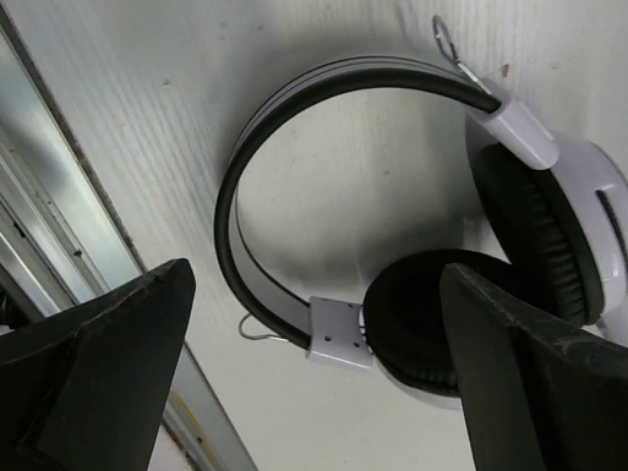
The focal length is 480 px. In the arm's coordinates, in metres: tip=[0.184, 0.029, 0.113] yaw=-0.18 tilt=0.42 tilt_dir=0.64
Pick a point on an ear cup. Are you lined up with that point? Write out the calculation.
Ear cup: at (531, 217)
Going straight down, the gripper lands at: (259, 138)
Offset right in the image: about 0.103 m
Offset up in the image: about -0.018 m
Image right, in the arm's axes = (cos(yaw), sin(yaw)) = (cos(-0.18), sin(-0.18)) = (0.984, -0.179)
Image up, in the arm's axes = (-sin(yaw), cos(yaw)) = (0.179, 0.984)
Move = offset right * image right + offset up * image up = 0.103 * (0.984, -0.179) + (-0.018) * (0.179, 0.984) = (0.098, -0.036) m
Goal = tip + move = (0.184, 0.029) + (0.098, -0.036) = (0.282, -0.007) m
Length of the move = sqrt(0.098^2 + (-0.036)^2) = 0.104 m
Lined up (within 0.02 m)? 0.104 >= 0.02, so no
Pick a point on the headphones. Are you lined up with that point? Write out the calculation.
Headphones: at (564, 215)
Going straight down, the gripper lands at: (259, 138)
Offset right in the image: about 0.113 m
Offset up in the image: about -0.015 m
Image right, in the arm's axes = (cos(yaw), sin(yaw)) = (cos(-0.18), sin(-0.18)) = (0.984, -0.179)
Image up, in the arm's axes = (-sin(yaw), cos(yaw)) = (0.179, 0.984)
Move = offset right * image right + offset up * image up = 0.113 * (0.984, -0.179) + (-0.015) * (0.179, 0.984) = (0.109, -0.035) m
Goal = tip + move = (0.184, 0.029) + (0.109, -0.035) = (0.293, -0.006) m
Length of the move = sqrt(0.109^2 + (-0.035)^2) = 0.114 m
Lined up (within 0.02 m)? 0.114 >= 0.02, so no
